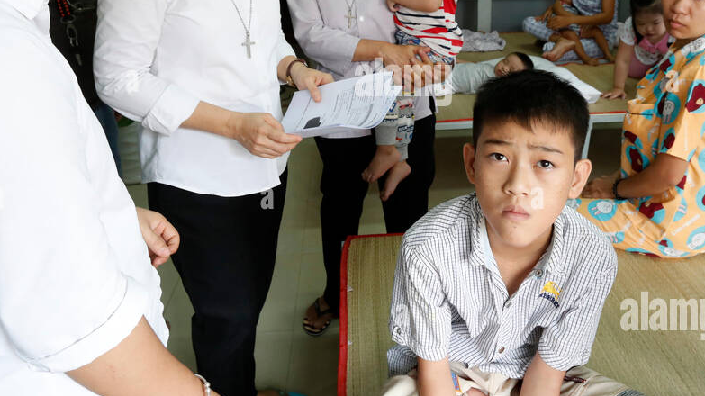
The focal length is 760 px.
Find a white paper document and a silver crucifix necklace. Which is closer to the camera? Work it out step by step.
White paper document: at (341, 106), depth ≈ 177.1 cm
Silver crucifix necklace: at (232, 1), depth ≈ 155.5 cm
Comparison: 155.5 < 177.1
Closer to the camera: silver crucifix necklace
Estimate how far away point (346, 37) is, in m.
2.148
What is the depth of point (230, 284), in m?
1.624
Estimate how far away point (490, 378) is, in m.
1.484
